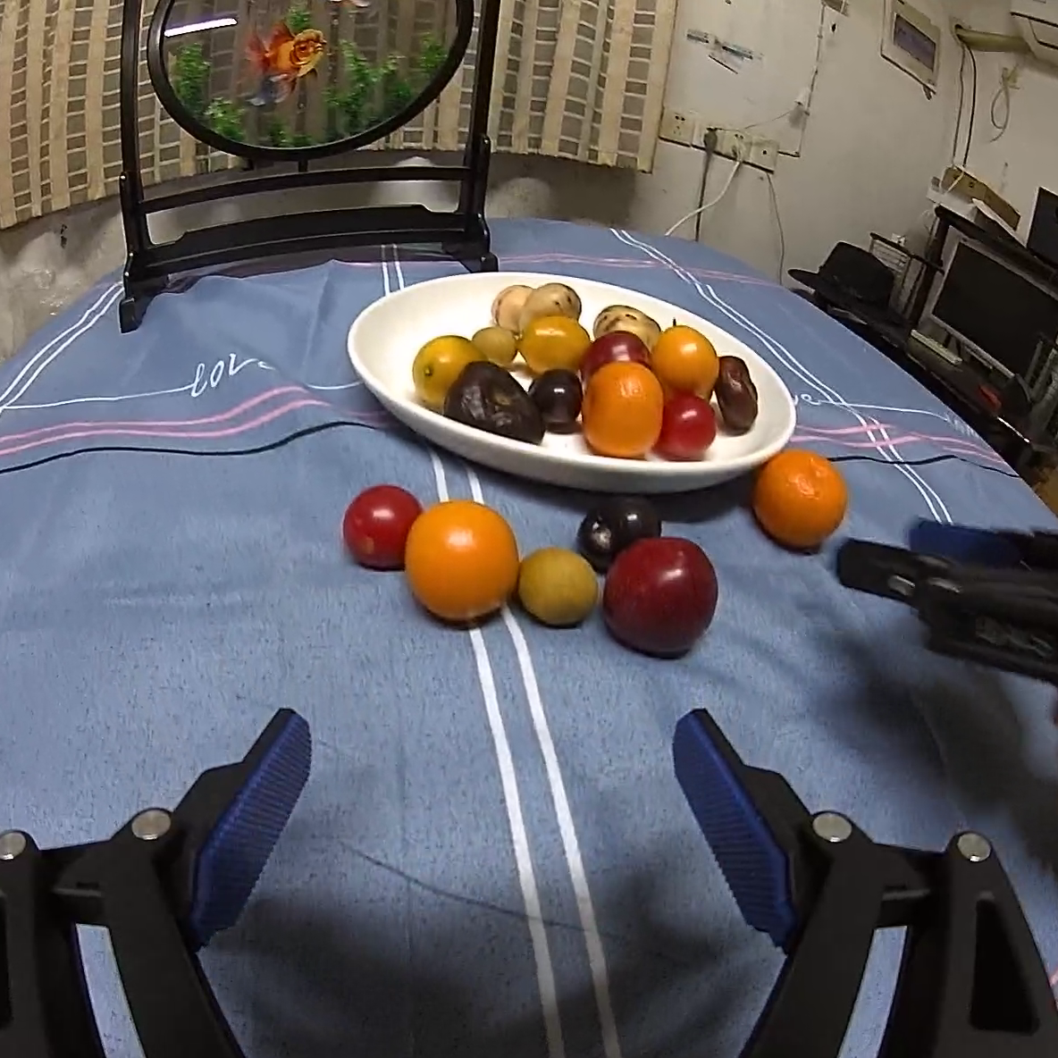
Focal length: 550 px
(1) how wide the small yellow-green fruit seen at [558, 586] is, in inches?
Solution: Around 1 inch
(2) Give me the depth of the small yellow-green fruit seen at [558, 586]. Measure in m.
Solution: Around 0.18 meters
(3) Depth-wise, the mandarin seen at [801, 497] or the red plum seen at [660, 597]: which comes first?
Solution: The red plum
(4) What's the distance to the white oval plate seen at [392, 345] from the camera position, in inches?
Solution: Around 12 inches
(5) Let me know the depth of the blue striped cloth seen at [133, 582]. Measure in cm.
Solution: Around 18 centimeters
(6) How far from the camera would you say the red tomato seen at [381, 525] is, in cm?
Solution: Around 19 centimeters
